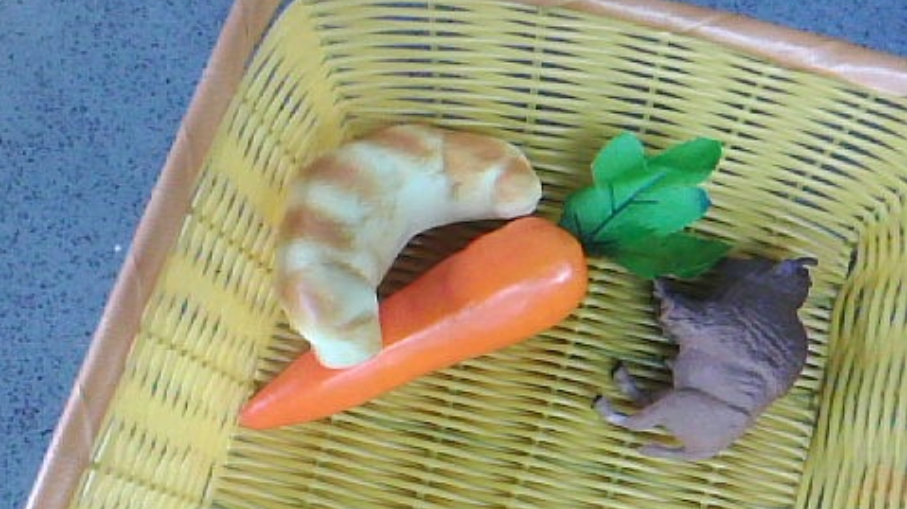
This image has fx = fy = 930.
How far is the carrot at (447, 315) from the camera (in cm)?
34.7
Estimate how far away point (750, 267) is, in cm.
35.7
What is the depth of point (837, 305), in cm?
37.1
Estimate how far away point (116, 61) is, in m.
0.409
